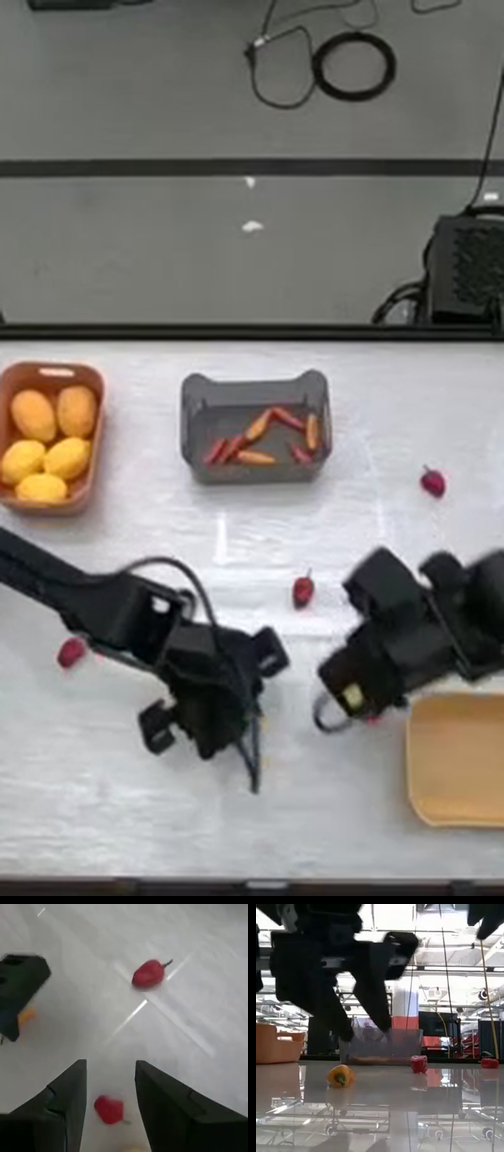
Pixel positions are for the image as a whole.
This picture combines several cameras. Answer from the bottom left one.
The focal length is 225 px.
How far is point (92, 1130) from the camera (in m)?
0.275
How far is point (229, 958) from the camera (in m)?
0.265
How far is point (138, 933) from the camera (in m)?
0.289
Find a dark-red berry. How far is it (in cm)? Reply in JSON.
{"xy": [109, 1109], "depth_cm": 25.3}
